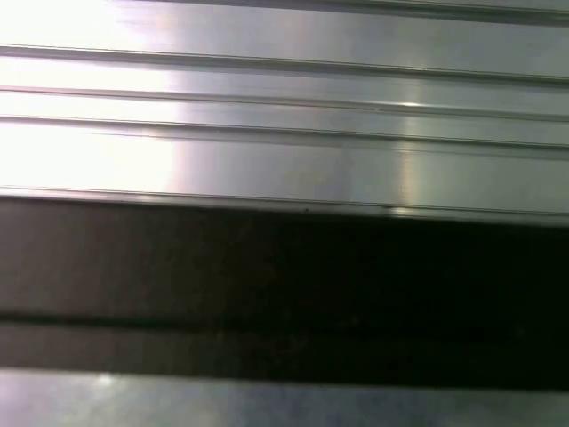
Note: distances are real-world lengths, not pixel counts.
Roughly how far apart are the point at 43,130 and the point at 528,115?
273 millimetres

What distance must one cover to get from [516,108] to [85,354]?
269 millimetres

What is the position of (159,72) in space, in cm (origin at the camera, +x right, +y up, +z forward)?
(-6.7, 7.9, 18.9)

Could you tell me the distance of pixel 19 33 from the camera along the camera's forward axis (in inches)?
7.42

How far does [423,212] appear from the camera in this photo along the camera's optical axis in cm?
20.1

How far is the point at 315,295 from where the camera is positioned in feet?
0.616

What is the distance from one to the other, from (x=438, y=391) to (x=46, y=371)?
0.666 feet

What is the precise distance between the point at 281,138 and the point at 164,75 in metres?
0.071

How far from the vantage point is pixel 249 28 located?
7.37 inches

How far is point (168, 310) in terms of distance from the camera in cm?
18.5

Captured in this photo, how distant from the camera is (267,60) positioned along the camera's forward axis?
0.186 m

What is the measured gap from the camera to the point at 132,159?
0.651 feet

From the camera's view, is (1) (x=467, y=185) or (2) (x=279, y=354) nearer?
(2) (x=279, y=354)

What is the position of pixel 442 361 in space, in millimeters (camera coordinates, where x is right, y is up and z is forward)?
(84, -75, 184)

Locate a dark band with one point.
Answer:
(284, 285)

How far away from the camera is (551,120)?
196 mm
